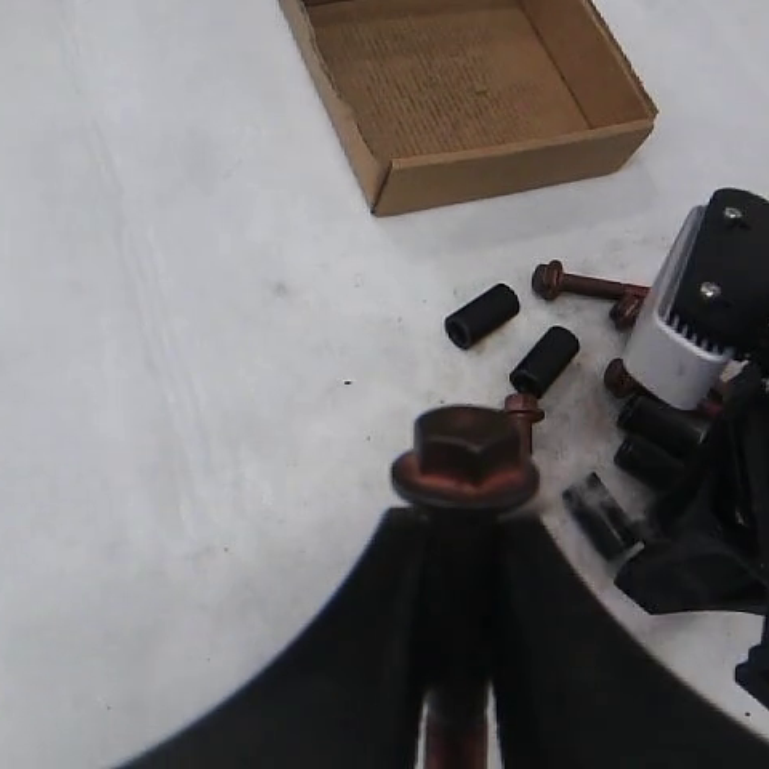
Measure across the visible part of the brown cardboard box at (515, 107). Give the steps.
True span ≈ 17.4 cm
Edges: (326, 107), (654, 107)
Apparent span = 654 - 326 = 328 px
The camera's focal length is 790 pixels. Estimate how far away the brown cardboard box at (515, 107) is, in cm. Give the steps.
Depth = focal length · true span / apparent span = 790 · 17.4 / 328 = 41.9 cm
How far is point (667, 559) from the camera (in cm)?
28.2
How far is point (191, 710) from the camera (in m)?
0.27
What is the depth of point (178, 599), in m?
0.29
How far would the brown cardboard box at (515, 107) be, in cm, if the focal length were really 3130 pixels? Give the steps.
Depth = focal length · true span / apparent span = 3130 · 17.4 / 328 = 166.0 cm
